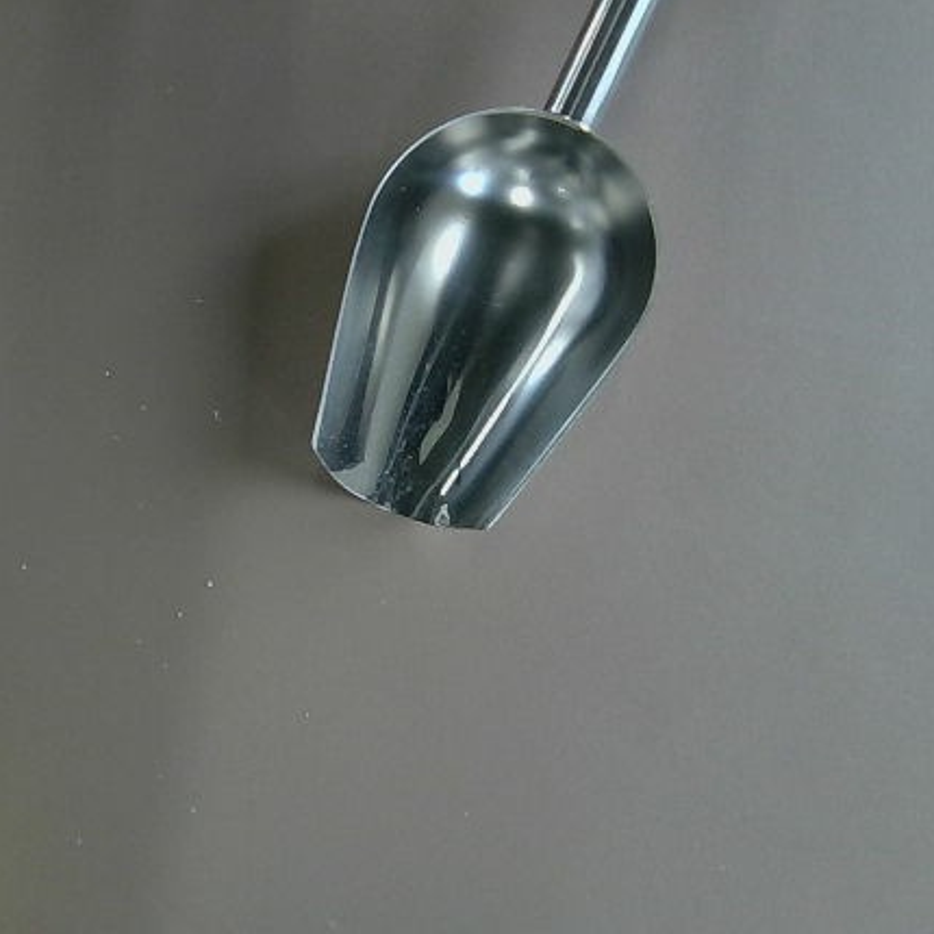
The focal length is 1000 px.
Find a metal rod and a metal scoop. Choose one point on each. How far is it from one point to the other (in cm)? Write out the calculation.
Metal rod: pixel (596, 53), depth ≈ 32.0 cm
Metal scoop: pixel (500, 276), depth ≈ 34.8 cm
Offset across the image ≈ 7.3 cm
Depth offset = 34.8 − 32.0 = 2.8 cm
Distance = √(offset across the image² + depth offset²) = √(7.3² + 2.8²) = 7.8 cm
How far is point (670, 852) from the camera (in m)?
0.377
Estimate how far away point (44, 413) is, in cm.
37.7
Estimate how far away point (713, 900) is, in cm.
37.7
